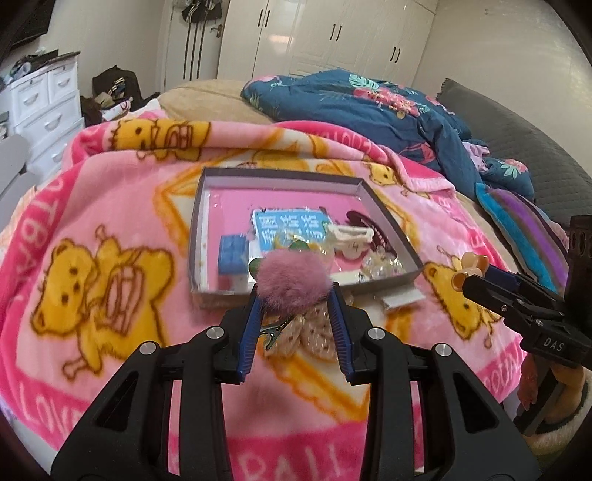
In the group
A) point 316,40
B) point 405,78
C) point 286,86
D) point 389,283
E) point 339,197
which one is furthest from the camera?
point 405,78

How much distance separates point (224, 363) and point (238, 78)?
2742mm

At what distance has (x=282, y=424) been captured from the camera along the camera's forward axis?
0.150m

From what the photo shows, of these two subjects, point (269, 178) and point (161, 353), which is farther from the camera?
point (269, 178)

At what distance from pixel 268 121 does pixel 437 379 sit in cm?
79.6

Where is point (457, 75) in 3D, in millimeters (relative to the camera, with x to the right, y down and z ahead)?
(1810, -1802, 1573)

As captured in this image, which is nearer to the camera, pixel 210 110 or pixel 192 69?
pixel 210 110

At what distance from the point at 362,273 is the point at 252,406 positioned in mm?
221

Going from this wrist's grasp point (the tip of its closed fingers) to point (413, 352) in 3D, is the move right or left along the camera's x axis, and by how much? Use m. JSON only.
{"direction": "right", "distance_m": 0.045}

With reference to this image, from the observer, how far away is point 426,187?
554 mm

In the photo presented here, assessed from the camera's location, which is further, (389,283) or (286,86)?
(286,86)

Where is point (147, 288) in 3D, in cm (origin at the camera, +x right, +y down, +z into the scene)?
(-16.5, 5.8, 21.0)

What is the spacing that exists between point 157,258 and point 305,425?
0.805 feet

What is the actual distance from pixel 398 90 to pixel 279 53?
1687 mm

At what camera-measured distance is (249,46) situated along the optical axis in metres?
1.776

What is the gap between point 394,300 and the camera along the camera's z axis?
0.876 ft

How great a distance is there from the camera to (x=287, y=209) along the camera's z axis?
1.190 ft

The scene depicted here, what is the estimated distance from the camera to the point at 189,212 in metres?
0.305

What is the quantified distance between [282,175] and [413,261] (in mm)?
259

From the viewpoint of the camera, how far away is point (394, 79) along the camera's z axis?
7.114 ft

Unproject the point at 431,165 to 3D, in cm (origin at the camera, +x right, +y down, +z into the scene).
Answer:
(47.2, -24.8, 66.9)

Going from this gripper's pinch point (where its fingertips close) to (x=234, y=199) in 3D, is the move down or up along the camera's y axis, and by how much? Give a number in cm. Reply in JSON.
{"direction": "up", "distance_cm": 9.4}

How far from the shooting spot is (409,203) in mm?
474

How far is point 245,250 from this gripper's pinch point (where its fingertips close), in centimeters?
11.7

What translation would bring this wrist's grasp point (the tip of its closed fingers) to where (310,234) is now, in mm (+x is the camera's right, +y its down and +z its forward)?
(22, -37, 201)

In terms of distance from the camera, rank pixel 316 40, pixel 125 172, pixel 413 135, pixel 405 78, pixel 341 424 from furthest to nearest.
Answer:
pixel 405 78
pixel 316 40
pixel 413 135
pixel 125 172
pixel 341 424

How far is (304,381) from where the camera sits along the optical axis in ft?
0.613
